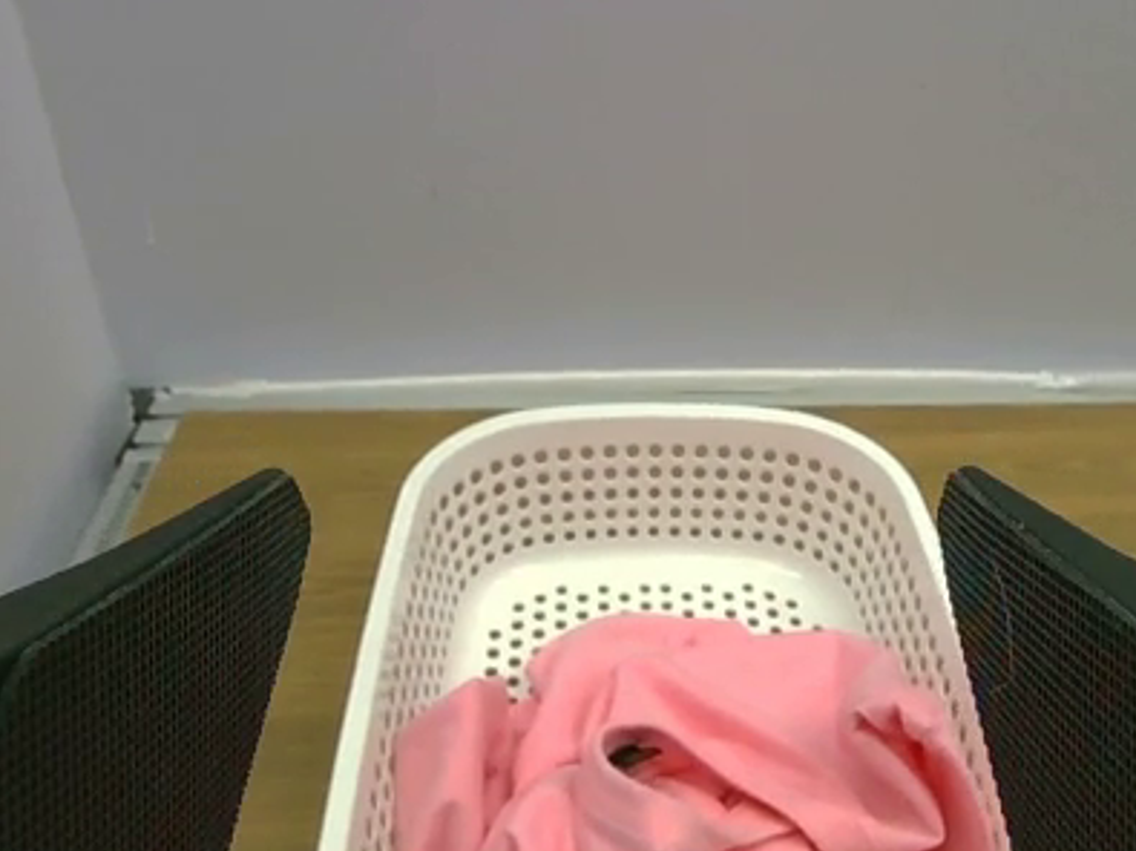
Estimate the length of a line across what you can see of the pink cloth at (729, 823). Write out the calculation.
Physical size ≈ 21.0 cm
Edge pixels: (398, 823), (985, 823)
Apparent size = 985 − 398 = 587 px
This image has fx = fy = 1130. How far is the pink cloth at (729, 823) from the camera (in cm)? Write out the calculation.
Distance = focal length × physical size / apparent size = 1130 × 21.0 / 587 = 40.4 cm
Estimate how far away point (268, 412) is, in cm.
69.5
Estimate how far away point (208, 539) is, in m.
0.120
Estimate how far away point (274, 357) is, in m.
0.729
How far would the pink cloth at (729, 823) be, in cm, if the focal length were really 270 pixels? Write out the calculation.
Distance = focal length × physical size / apparent size = 270 × 21.0 / 587 = 9.7 cm
